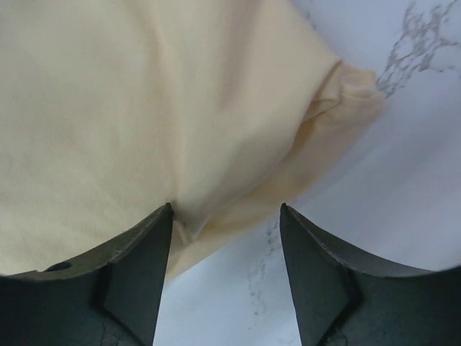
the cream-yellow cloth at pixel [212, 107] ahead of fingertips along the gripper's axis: 33 millimeters
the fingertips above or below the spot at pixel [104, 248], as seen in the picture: above
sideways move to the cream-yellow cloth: left by 6 millimeters
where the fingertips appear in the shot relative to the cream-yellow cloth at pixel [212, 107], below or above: below
